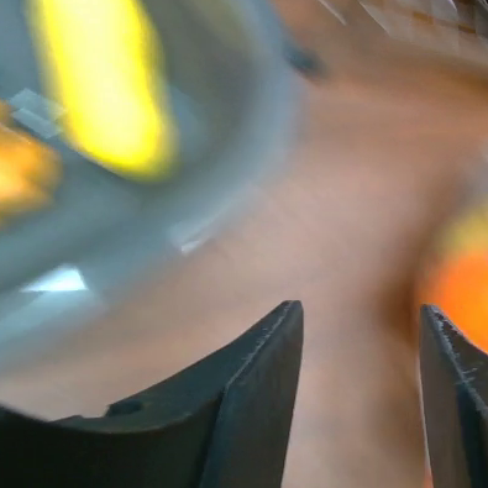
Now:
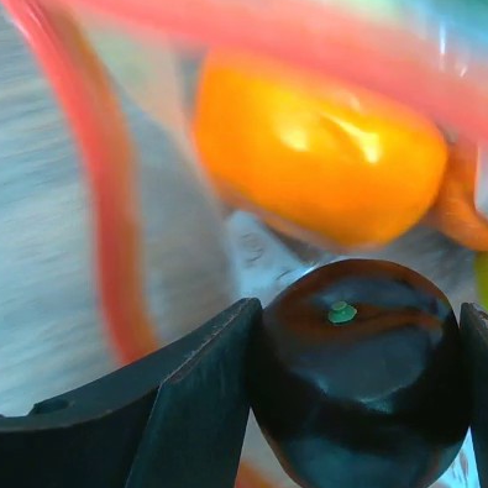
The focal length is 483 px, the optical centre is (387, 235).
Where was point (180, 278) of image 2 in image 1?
[368, 413]
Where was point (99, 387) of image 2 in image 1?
on the gripper
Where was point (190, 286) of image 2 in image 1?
[372, 418]
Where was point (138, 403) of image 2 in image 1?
on the gripper
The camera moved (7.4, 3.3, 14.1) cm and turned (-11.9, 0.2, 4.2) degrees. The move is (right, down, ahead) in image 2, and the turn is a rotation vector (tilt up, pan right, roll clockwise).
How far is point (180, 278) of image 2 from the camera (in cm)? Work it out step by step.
Match in image 1: (368, 413)
Lens distortion: small
Corrected for the turn = (368, 413) rotated by (11.9, -0.2, -4.2) degrees = (376, 307)
Disparity in x = 376 − 180 = 196 px
Pixels from centre = 376 − 387 = -11 px
Depth = (focal length × move right − pixels from centre × move ahead) ÷ disparity = (483 × 7.4 − (-11) × 14.1) ÷ 196 = (3574.2 − (-155.1)) ÷ 196 = 3729.3 ÷ 196 = 19.0 cm
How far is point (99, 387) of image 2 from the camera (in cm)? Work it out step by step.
Match in image 1: it moves with the camera, so can't triangulate
Depth ≈ 8.3 cm
